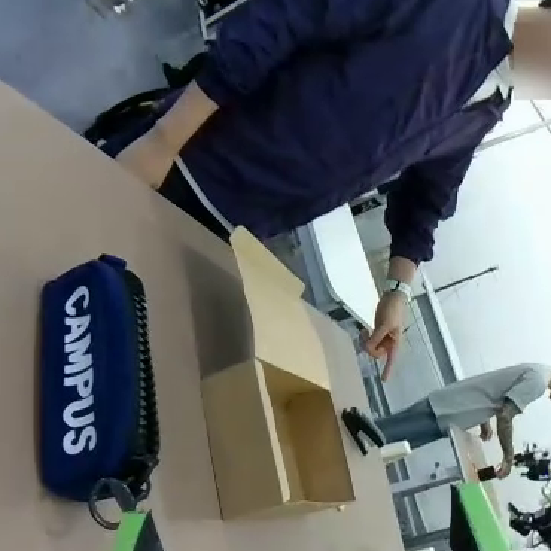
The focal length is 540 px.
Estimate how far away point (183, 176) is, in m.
0.865
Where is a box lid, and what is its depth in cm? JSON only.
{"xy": [286, 343], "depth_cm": 76.3}
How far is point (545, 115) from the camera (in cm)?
465.8
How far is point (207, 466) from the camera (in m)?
0.635
